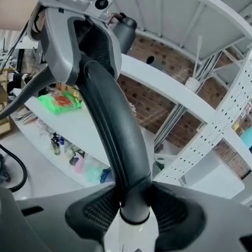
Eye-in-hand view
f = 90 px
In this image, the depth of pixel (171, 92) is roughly 10.1 in.
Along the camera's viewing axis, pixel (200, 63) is 23.2 in out.
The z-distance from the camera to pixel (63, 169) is 28.2 in.
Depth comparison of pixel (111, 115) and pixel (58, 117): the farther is pixel (58, 117).
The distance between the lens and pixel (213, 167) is 12.6 in.
